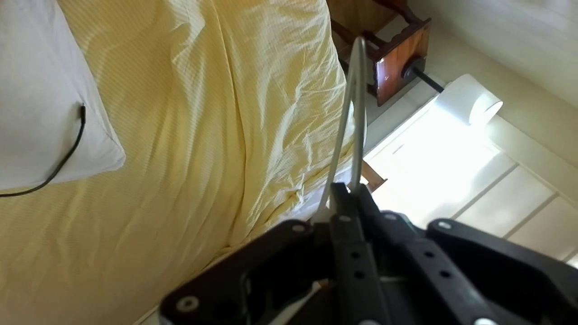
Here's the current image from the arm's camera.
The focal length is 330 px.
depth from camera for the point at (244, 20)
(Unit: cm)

71.9

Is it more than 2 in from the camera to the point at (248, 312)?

yes

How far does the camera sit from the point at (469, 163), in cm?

200.5

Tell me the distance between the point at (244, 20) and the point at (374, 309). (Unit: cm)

74.1

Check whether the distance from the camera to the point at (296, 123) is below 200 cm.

yes

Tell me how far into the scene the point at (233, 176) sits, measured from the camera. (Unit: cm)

113.6

